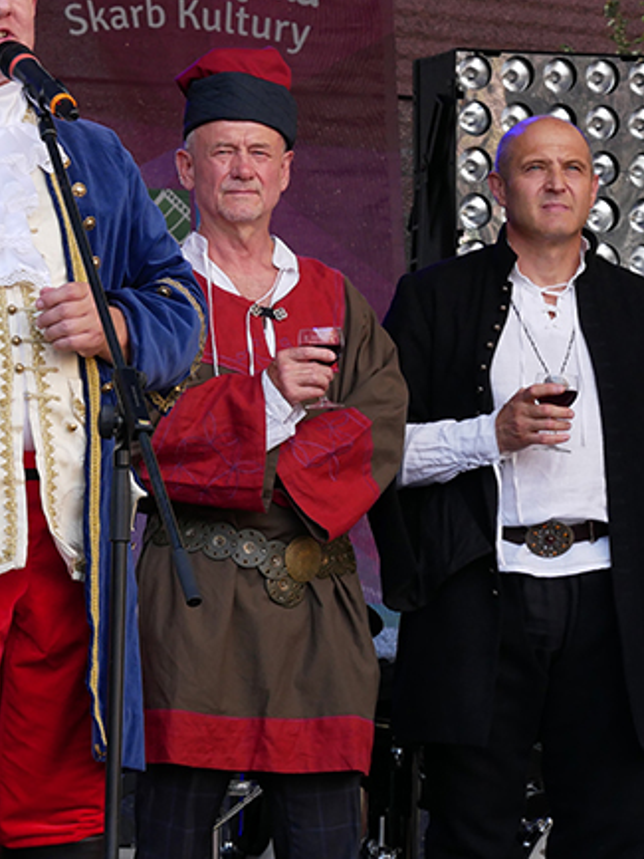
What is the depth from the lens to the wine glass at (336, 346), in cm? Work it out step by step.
Edge pixels: (319, 325), (327, 410)
Real size across the view ≈ 14.0 cm
Size in pixels = √((327 − 319)² + (410 − 325)²) = 85 px
Focal length ≈ 4910 px
Distance = focal length × real size / size in pixels = 4910 × 14.0 / 85 = 808.7 cm
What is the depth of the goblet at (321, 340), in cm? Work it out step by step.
Edge pixels: (319, 325), (328, 411)
Real size across the view ≈ 14.2 cm
Size in pixels = √((328 − 319)² + (411 − 325)²) = 86 px
Distance = focal length × real size / size in pixels = 4910 × 14.2 / 86 = 810.7 cm
